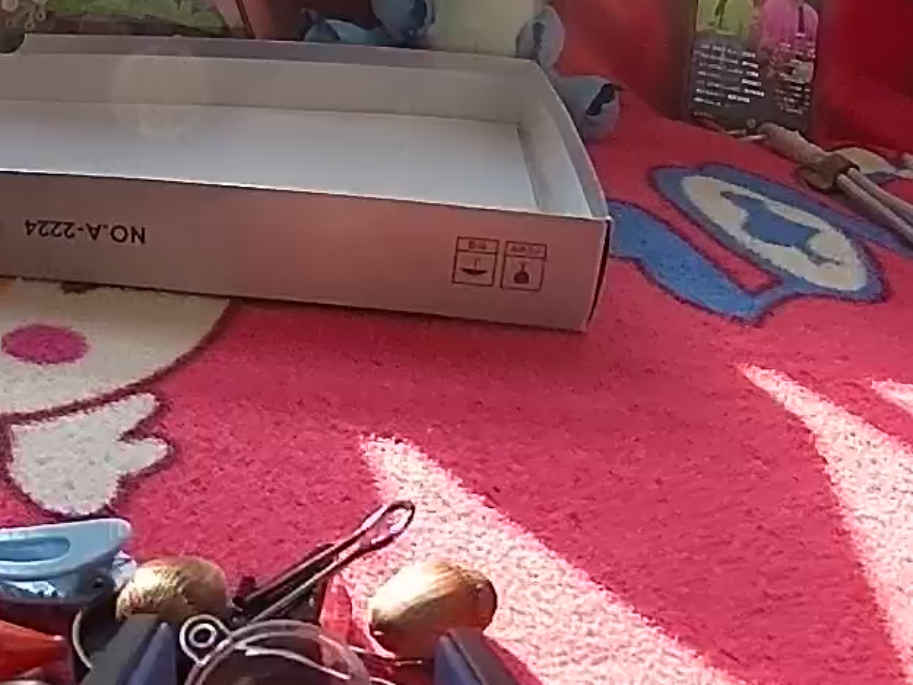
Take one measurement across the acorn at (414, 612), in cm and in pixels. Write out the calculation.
Actual span ≈ 2.3 cm
Endpoints: (371, 635), (484, 576)
Span in the image = √((484 − 371)² + (635 − 576)²) = 127 px
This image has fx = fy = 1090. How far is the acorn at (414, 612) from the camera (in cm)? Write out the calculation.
Distance from the camera = focal length × actual span ÷ span in the image = 1090 × 2.3 ÷ 127 = 19.7 cm
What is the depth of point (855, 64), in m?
0.552
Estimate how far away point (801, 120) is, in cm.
55.1
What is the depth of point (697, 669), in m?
0.191
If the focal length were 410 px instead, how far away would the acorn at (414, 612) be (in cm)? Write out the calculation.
Distance from the camera = focal length × actual span ÷ span in the image = 410 × 2.3 ÷ 127 = 7.4 cm
